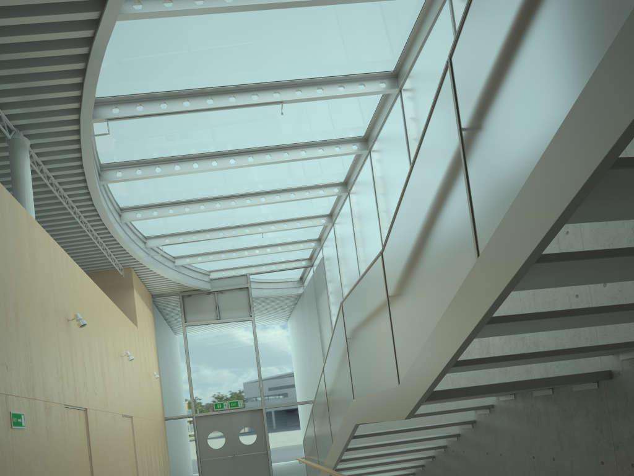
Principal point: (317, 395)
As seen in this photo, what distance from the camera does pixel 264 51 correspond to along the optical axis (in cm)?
636

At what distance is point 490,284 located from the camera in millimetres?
2336

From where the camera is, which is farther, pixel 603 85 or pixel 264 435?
pixel 264 435

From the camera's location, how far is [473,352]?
235 inches

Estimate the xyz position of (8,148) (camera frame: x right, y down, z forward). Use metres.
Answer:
(-3.59, -2.88, 6.13)

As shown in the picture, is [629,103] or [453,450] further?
[453,450]

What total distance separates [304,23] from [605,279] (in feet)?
17.1

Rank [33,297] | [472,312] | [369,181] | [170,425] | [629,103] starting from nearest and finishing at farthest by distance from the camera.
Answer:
[629,103], [472,312], [33,297], [369,181], [170,425]

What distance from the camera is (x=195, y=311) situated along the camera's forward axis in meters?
15.2

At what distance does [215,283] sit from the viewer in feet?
50.2

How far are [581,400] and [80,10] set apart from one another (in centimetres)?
547

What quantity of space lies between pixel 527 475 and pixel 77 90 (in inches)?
244

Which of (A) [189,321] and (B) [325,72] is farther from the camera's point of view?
(A) [189,321]

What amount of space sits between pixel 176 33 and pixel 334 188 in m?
5.26

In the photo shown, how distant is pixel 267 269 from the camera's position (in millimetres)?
15543

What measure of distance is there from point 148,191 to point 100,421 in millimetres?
4419

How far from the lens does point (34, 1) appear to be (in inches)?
175

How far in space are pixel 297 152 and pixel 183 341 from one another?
7560mm

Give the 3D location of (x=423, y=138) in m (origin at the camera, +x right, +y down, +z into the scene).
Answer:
(0.59, -1.42, 2.91)

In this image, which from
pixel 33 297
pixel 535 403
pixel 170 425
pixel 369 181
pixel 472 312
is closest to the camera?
pixel 472 312

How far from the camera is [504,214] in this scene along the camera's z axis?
2.19 m

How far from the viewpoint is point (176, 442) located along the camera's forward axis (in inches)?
583

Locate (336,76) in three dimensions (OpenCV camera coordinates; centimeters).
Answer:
(26, -432, 713)
